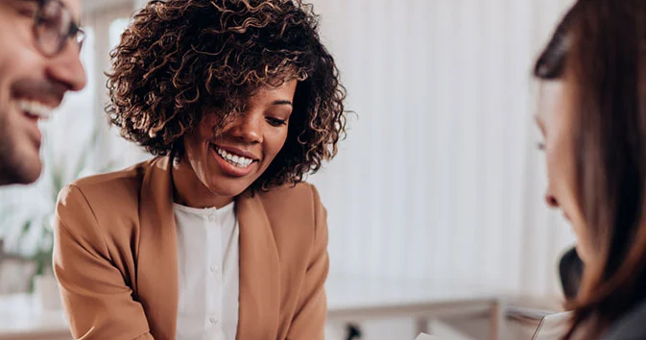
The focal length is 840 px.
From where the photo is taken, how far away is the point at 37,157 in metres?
0.77

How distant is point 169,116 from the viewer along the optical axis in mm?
1571

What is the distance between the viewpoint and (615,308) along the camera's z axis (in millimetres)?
769

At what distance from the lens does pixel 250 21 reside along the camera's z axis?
60.3 inches

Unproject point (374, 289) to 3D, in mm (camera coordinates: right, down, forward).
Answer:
(223, 522, 3693)

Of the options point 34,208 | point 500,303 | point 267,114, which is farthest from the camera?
point 34,208

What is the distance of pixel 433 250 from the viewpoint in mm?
3718

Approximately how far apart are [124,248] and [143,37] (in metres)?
0.43

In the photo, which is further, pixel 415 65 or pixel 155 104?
pixel 415 65

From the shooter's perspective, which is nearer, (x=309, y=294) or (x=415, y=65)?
(x=309, y=294)

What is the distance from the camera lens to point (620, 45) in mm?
780

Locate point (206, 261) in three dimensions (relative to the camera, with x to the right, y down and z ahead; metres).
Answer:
(-0.22, 0.18, 1.60)

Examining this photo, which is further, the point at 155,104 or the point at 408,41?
the point at 408,41

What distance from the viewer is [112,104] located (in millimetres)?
1721

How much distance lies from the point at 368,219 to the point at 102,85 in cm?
244

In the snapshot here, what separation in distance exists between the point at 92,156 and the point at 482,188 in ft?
10.7

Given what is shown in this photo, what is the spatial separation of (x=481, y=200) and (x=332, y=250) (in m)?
0.89

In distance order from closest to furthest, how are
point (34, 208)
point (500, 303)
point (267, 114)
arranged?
1. point (267, 114)
2. point (500, 303)
3. point (34, 208)

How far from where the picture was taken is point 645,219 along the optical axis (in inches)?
29.3

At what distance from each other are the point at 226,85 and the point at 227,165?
0.48 ft

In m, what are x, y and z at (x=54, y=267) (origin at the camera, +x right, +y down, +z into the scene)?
(-0.49, 0.18, 1.50)

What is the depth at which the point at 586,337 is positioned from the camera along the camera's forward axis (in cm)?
80

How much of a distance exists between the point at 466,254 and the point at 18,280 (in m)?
3.46
